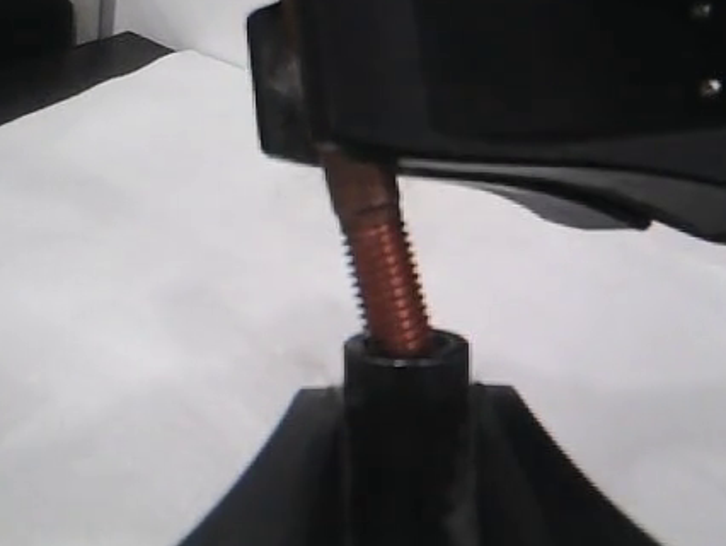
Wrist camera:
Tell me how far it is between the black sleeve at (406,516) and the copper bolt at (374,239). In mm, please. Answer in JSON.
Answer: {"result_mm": 35}
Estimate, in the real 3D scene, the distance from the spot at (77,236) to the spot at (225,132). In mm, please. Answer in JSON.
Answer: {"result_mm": 183}
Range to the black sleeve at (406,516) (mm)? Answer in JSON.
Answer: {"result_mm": 106}
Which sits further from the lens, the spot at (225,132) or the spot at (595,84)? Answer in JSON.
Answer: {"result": "spot at (225,132)"}
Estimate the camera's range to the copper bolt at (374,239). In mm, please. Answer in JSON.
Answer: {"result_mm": 109}
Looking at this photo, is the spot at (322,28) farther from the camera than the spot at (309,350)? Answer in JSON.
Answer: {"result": false}
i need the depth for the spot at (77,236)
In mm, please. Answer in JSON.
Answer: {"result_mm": 526}
